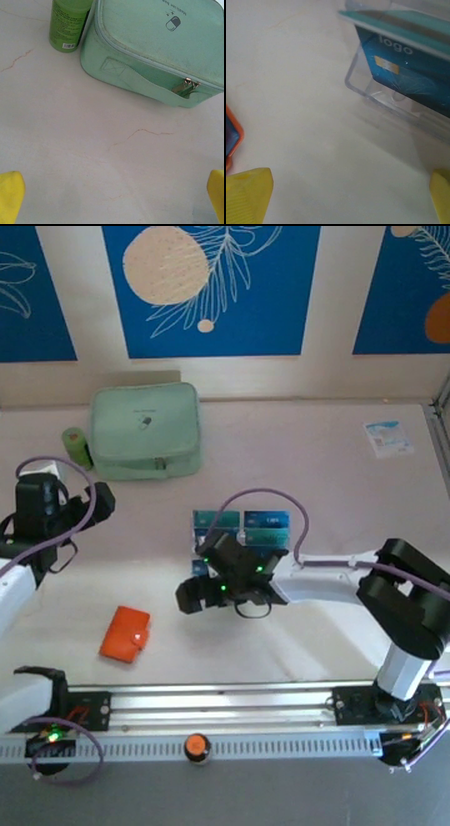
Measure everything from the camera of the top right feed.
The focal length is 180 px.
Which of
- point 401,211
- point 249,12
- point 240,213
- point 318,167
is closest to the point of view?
point 240,213

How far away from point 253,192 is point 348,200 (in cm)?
6.1

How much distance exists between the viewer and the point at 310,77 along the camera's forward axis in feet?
0.41

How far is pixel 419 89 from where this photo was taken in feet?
0.25

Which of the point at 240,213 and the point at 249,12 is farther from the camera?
the point at 249,12

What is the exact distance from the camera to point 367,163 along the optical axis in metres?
0.11

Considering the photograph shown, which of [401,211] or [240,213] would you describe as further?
[401,211]

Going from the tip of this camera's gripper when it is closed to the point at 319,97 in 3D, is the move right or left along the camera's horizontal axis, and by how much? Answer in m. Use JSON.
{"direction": "left", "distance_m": 0.020}

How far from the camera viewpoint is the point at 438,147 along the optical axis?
9.1 centimetres

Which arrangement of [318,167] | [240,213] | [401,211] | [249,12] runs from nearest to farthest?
[240,213]
[401,211]
[318,167]
[249,12]

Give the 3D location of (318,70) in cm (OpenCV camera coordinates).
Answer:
(-1.3, -2.8, 12.3)

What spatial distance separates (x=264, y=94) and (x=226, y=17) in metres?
0.08

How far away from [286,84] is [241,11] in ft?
0.26

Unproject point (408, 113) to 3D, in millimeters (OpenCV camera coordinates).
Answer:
(38, 1, 97)

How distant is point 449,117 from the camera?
0.08 m

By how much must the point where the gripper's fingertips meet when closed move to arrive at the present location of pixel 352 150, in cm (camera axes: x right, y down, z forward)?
(0.2, -1.0, 2.0)

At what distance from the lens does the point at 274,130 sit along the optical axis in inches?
5.69

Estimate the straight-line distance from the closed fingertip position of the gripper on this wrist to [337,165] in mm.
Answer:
27

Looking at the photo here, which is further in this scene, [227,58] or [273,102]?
[227,58]

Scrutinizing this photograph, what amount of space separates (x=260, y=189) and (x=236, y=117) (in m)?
0.10

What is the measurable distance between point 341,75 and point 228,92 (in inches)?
4.46

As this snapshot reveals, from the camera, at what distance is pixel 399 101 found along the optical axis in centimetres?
9.9

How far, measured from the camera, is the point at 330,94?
12.0 cm

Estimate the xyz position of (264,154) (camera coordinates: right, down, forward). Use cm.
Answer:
(-6.0, 3.4, 15.1)

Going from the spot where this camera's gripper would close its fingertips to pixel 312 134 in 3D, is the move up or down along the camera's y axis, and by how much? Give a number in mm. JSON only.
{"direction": "up", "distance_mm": 18}

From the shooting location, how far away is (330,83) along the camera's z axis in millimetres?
119

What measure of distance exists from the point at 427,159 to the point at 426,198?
0.069 ft
